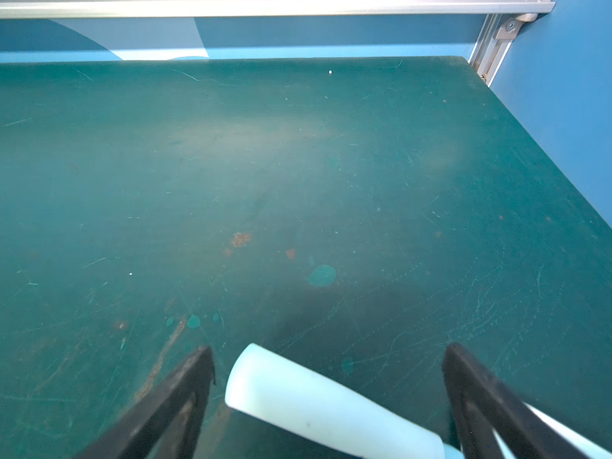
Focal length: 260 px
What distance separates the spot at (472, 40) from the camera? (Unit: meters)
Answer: 0.334 meters
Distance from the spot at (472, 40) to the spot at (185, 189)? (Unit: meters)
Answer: 0.419 meters
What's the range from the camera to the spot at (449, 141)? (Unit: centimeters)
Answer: 25.5 centimeters
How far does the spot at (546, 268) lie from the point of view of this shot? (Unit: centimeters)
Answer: 17.7 centimeters
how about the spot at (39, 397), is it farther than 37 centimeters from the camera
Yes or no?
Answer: No
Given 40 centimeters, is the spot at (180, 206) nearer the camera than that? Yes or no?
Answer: Yes
